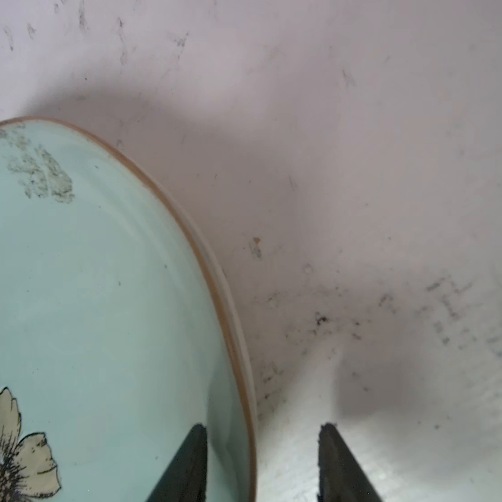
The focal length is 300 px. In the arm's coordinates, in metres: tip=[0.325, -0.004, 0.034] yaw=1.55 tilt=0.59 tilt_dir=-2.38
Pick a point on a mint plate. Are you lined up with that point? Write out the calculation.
Mint plate: at (56, 280)
Going straight down, the gripper lands at: (284, 405)
Error right in the picture ≈ -0.098 m
Error up in the picture ≈ 0.042 m
Picture right, in the arm's axes = (cos(yaw), sin(yaw)) = (cos(1.55), sin(1.55)) = (0.021, 1.000)
Picture up, in the arm's axes = (-sin(yaw), cos(yaw)) = (-1.000, 0.021)
Move = error right × picture right + error up × picture up = -0.098 × (0.021, 1.000) + 0.042 × (-1.000, 0.021) = (-0.044, -0.097) m
Target = tip + move = (0.325, -0.004) + (-0.044, -0.097) = (0.281, -0.101) m
Length of the move = √((-0.044)² + (-0.097)²) = 0.107 m
Lined up (within 0.02 m)? 0.107 ≥ 0.02, so no
